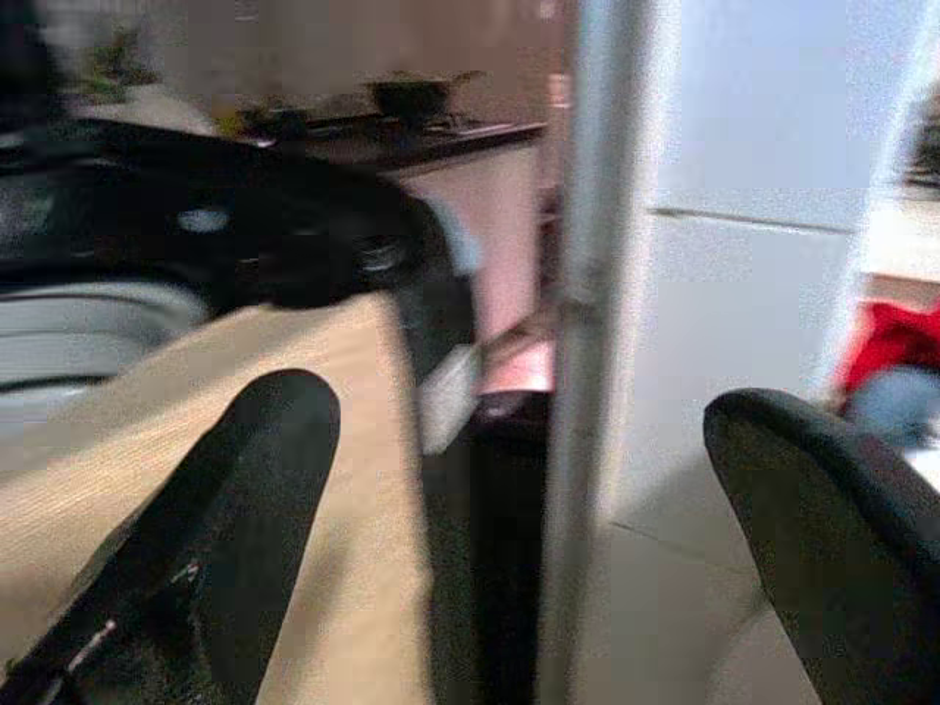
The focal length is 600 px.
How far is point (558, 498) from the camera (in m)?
0.535
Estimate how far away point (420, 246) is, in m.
0.363
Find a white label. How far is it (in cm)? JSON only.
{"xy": [448, 389], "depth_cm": 37.9}
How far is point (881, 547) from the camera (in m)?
0.062
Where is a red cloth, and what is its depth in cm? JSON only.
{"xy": [905, 337], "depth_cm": 41.0}
